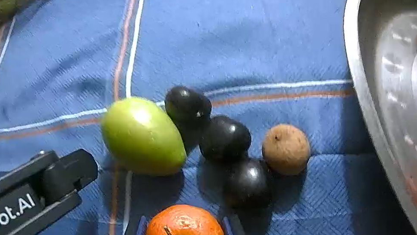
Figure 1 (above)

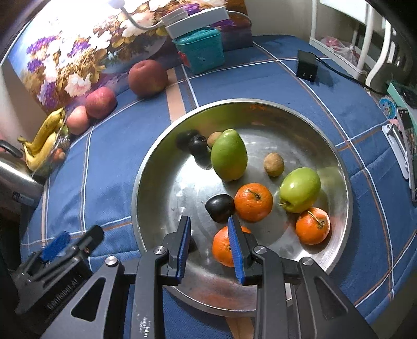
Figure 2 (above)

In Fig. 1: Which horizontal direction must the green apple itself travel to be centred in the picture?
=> right
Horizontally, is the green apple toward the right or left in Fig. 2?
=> right
